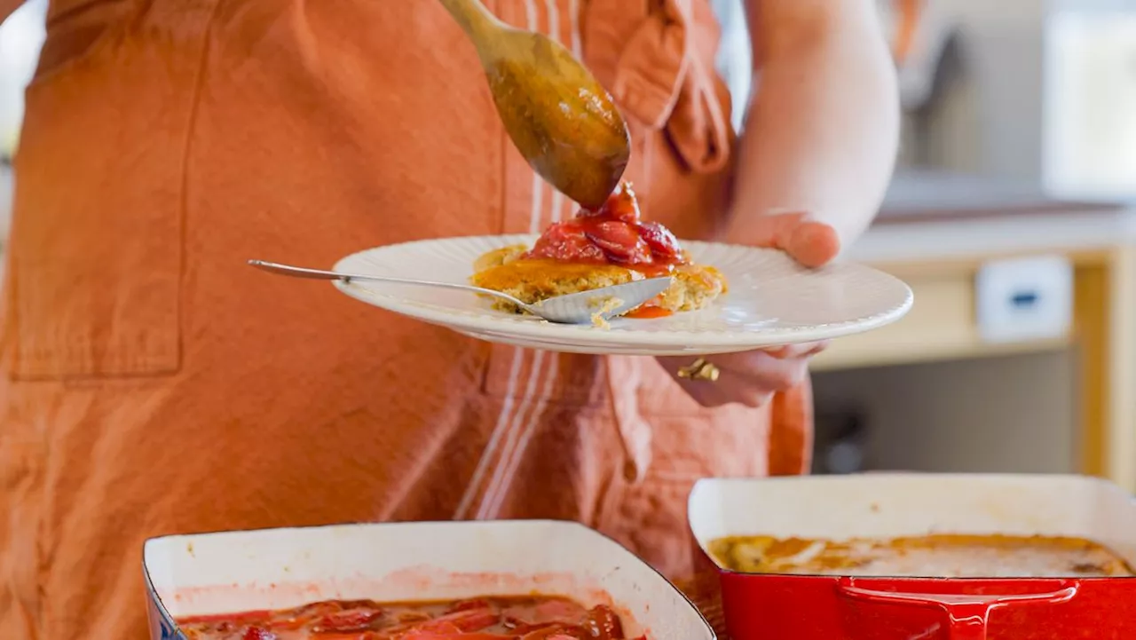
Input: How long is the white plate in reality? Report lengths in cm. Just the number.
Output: 24.0
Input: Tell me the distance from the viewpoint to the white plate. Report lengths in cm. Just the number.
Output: 73.8
